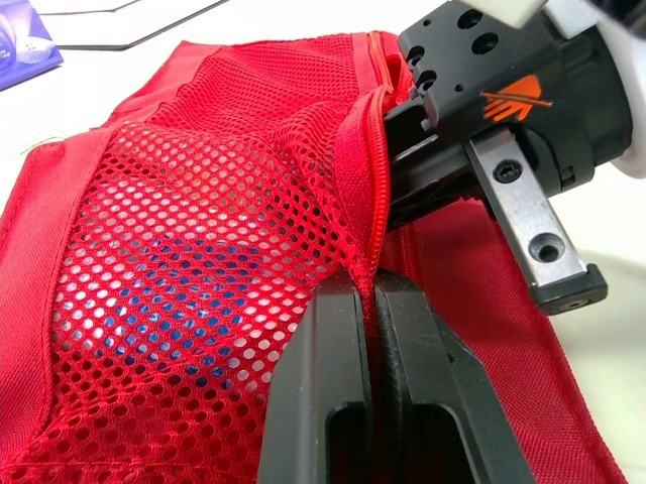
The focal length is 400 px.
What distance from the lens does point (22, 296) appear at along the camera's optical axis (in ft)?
0.375

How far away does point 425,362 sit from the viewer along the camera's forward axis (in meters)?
0.062

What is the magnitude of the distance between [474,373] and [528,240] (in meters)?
0.039

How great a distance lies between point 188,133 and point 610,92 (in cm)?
12.4

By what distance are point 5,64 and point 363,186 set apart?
39.1 cm

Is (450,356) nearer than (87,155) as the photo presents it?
Yes

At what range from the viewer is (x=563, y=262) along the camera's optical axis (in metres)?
0.083

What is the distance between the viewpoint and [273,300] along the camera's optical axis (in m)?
0.101

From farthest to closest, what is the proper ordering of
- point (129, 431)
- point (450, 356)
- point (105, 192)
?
point (105, 192)
point (129, 431)
point (450, 356)

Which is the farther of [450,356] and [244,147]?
[244,147]

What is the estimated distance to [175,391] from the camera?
0.298 ft

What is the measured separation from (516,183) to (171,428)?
3.77 inches

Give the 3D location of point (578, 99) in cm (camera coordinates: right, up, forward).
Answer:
(5.9, 3.4, 9.1)

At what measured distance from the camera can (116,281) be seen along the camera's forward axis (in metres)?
0.111

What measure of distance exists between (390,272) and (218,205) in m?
0.061

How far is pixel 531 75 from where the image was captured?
8.8cm

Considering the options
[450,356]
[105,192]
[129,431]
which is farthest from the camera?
[105,192]

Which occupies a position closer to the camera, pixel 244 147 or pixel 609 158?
pixel 609 158

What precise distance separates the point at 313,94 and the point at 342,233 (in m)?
0.117

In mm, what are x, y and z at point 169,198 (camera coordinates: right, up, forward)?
(-50, 15, 127)

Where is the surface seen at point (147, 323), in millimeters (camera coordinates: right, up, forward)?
(-46, -20, 102)

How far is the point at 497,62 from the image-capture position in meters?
0.090

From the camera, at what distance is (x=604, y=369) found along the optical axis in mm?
105
